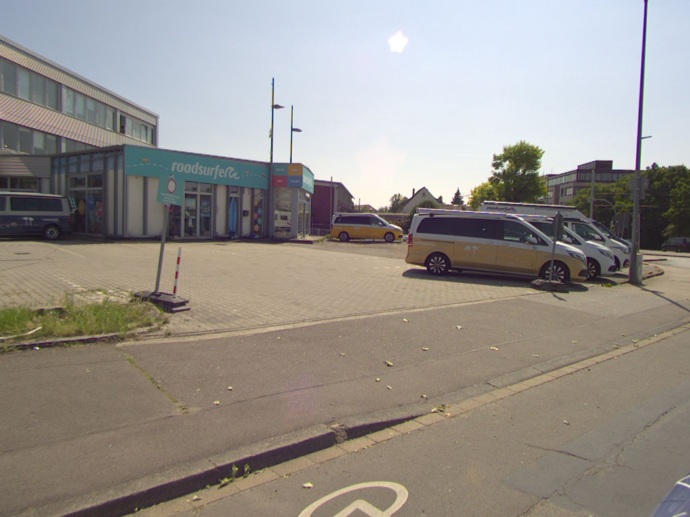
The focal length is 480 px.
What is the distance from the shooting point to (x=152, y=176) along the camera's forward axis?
22.1 m

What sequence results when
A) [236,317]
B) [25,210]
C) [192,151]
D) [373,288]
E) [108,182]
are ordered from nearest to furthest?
[236,317] → [373,288] → [25,210] → [108,182] → [192,151]

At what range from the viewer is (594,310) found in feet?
34.0

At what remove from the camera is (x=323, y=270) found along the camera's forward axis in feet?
46.4

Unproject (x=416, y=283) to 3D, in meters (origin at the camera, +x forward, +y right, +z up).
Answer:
(12.35, 1.76, -0.60)

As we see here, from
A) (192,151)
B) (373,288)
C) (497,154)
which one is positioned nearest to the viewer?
(373,288)

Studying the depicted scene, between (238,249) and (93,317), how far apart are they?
1422 cm

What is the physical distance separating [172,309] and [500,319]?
542 centimetres

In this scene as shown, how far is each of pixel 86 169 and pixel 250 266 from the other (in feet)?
46.3

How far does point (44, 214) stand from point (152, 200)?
4.57 m

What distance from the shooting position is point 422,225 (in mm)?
15102

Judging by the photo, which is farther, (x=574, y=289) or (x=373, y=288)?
(x=574, y=289)

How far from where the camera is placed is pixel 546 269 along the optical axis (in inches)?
552

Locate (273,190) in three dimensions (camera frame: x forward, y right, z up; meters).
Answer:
(34.51, -5.17, 4.70)

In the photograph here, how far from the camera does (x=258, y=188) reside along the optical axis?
28161 millimetres

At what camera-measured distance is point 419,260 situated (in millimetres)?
15127

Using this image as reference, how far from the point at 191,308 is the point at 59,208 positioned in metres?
16.6

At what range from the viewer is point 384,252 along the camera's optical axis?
23146 millimetres

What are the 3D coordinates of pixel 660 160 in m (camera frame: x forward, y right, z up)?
(83.39, 51.28, 15.53)

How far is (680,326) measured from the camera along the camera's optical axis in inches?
379

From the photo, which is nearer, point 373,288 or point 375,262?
point 373,288

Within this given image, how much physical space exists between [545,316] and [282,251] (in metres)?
12.7

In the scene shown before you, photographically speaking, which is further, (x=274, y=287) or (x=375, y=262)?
(x=375, y=262)
